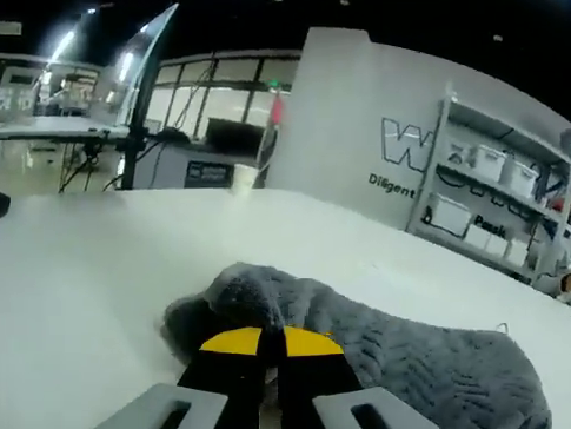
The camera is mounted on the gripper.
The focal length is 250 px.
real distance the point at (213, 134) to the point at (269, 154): 1.31 m
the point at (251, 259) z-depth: 0.34 m
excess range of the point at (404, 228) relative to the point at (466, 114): 0.72 m
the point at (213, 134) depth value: 3.47 m
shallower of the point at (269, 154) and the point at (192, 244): the point at (192, 244)
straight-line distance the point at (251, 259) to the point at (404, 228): 2.42 m
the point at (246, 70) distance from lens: 3.50 m
